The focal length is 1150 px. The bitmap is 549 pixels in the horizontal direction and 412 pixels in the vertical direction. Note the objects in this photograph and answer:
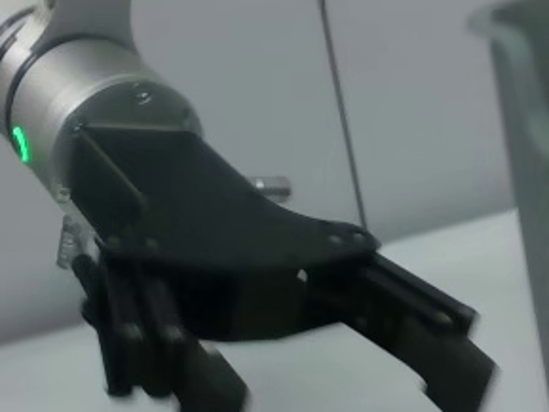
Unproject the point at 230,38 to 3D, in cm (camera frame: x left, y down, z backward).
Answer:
(2.8, -10.8, -75.4)

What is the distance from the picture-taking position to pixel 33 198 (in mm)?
765

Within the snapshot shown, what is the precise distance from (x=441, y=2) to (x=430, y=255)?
16.5cm

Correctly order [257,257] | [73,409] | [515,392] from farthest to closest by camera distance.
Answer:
[73,409]
[515,392]
[257,257]

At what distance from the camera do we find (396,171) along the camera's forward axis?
80.0 cm

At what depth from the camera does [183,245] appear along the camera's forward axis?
345 mm

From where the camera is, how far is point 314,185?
79.4cm

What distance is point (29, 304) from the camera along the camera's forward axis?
787 millimetres

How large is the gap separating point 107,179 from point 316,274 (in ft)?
0.264

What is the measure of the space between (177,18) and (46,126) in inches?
13.60

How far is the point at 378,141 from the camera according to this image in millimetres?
791

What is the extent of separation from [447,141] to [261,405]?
27.4 cm

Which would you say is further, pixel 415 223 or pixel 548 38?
pixel 415 223

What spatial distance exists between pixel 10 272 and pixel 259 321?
1.524 ft

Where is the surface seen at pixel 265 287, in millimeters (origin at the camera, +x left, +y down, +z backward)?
(3, 24, -342)

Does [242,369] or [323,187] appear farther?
[323,187]

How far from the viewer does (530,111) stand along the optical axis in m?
0.419

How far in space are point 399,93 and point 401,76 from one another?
0.038 ft

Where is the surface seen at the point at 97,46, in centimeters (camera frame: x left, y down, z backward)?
(6.6, -5.9, -43.2)

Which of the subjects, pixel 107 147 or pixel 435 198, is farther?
pixel 435 198

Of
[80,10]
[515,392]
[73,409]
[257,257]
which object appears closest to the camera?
[257,257]

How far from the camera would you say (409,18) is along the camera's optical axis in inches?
30.23

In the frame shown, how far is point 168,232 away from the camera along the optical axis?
1.150 feet
